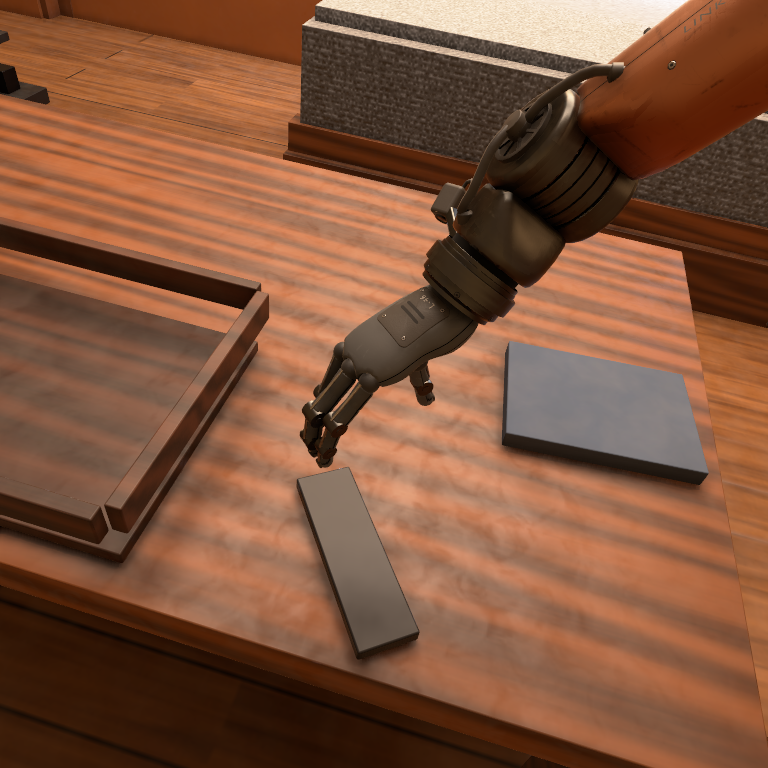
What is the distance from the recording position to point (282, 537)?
580 millimetres

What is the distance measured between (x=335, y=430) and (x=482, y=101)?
1373 mm

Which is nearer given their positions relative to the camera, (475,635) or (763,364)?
(475,635)

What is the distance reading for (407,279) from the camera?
899 millimetres

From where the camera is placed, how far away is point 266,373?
730 millimetres

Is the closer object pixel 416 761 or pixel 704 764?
pixel 704 764

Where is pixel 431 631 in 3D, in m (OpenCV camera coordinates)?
(0.040, 0.210, 0.532)

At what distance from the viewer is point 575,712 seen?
498 millimetres

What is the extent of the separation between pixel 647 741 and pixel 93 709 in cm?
73.2

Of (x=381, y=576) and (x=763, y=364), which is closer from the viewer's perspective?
(x=381, y=576)

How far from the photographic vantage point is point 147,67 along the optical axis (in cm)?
253.9

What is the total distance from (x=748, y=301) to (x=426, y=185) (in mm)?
917

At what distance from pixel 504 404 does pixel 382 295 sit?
0.246 meters

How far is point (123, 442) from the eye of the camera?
61.7cm

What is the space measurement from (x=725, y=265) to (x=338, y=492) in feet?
4.734

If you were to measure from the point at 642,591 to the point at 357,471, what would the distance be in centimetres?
29.3

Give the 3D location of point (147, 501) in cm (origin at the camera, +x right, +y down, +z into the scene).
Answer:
(-19.7, 9.8, 52.2)

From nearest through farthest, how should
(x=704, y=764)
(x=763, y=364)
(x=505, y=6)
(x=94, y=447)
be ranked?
(x=704, y=764) → (x=94, y=447) → (x=763, y=364) → (x=505, y=6)

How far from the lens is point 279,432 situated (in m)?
0.669

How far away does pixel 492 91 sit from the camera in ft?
4.998

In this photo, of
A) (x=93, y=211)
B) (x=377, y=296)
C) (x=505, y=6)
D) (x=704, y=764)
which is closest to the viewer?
(x=704, y=764)

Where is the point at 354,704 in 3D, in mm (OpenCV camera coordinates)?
(-43, 464, 907)

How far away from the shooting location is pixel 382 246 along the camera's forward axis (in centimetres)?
95.3
